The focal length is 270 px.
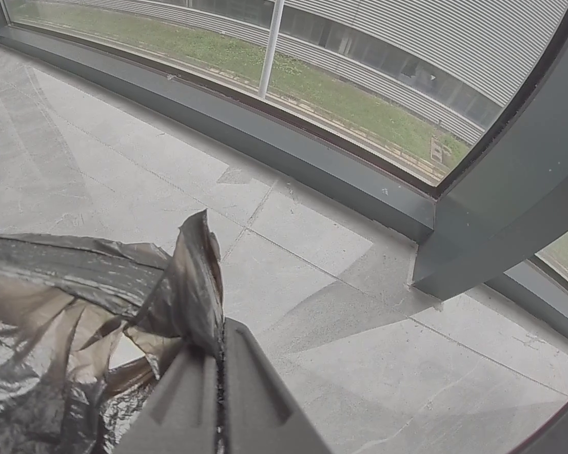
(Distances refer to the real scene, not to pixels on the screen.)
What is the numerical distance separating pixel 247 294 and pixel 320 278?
10.5cm

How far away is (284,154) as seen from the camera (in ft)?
1.38

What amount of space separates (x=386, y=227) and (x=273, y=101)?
11.45 inches

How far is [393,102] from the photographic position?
0.38 meters

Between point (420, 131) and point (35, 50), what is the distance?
3.151 feet

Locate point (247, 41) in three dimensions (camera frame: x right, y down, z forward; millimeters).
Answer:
(-48, -304, 373)

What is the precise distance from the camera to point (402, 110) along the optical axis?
0.38 m

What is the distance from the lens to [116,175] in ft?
1.19

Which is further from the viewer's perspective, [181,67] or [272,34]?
[181,67]

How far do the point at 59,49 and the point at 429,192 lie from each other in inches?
35.47

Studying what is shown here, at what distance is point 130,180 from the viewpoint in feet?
1.20

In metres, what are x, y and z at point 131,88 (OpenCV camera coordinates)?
(-0.295, -0.274, 0.422)

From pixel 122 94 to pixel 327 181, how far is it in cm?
45.0

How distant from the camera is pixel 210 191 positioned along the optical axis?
15.61 inches

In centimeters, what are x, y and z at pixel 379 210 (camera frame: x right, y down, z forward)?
(15.3, -2.4, 42.9)

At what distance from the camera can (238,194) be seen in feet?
1.34

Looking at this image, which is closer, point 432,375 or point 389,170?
point 432,375

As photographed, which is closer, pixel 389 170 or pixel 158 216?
pixel 158 216

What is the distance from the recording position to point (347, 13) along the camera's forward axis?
297mm

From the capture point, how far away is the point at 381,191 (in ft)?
1.38

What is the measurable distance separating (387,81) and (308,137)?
0.16 metres
